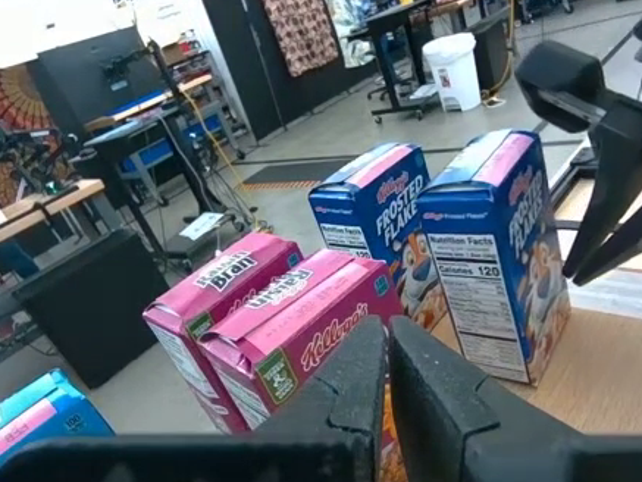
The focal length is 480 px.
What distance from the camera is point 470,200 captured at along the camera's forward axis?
0.711 ft

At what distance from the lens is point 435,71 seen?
3.992 metres

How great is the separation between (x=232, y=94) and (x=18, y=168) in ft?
9.207

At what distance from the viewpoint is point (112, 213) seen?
267.2 centimetres

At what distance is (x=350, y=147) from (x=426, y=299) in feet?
13.337

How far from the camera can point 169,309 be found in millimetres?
217

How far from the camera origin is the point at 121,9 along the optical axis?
15.527ft

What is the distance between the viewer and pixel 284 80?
5.476 metres

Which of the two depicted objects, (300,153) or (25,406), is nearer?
(25,406)

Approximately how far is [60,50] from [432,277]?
302.7cm

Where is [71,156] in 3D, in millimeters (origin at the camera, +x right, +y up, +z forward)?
(-1507, 509, 2946)

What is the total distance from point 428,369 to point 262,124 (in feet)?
18.220

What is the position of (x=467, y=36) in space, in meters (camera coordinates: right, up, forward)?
(1.191, 1.656, 3.824)

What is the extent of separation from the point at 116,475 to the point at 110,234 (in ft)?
8.429

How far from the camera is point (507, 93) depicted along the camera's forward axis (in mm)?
4041

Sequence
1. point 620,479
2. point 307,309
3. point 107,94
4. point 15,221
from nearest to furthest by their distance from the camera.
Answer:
point 620,479
point 307,309
point 15,221
point 107,94

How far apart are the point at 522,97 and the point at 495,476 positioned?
4.273 m

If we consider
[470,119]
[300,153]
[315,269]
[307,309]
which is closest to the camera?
[307,309]

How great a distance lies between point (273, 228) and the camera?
3.315 metres

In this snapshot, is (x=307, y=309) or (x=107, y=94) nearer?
(x=307, y=309)

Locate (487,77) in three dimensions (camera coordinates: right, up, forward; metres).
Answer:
(1.451, 1.427, 4.112)

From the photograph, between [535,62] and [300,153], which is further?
[300,153]

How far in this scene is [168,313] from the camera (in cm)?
21.6
